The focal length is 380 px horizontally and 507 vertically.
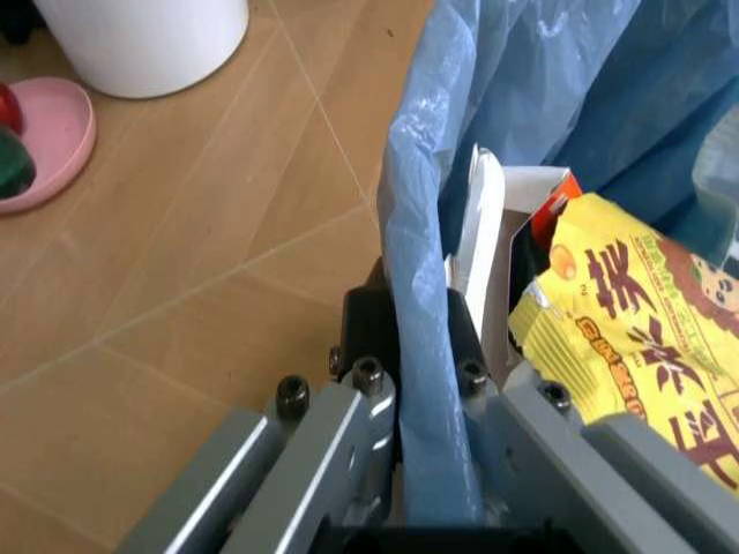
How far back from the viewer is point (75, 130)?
0.60 meters

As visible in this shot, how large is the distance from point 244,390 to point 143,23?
463mm

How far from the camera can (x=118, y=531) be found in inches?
15.85

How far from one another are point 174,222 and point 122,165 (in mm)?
136

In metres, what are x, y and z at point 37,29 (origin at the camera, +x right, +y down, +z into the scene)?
(-0.645, -0.367, 0.730)

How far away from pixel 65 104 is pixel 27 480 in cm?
45.7

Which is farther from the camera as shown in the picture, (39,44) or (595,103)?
(39,44)

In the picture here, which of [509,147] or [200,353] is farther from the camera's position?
[200,353]

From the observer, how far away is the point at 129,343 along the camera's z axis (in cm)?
48.6

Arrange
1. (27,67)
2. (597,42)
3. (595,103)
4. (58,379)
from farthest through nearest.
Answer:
(27,67) → (58,379) → (595,103) → (597,42)

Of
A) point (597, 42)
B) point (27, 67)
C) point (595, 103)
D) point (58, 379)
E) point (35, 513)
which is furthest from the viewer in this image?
point (27, 67)

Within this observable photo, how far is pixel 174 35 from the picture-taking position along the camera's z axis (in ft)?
2.01

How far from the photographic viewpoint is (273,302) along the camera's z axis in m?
0.51

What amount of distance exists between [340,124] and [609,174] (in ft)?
1.66

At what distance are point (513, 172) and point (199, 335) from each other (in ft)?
1.42

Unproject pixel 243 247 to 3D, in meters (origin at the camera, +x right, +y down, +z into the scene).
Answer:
(-0.181, -0.035, 0.548)

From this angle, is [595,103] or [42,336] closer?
[595,103]

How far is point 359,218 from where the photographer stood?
57.2cm

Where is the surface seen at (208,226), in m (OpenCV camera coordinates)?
(-0.238, -0.059, 0.561)

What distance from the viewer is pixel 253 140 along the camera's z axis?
63.1 centimetres

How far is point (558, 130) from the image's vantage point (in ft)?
0.65

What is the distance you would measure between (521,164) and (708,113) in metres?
0.08

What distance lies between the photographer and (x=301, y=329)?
500 millimetres
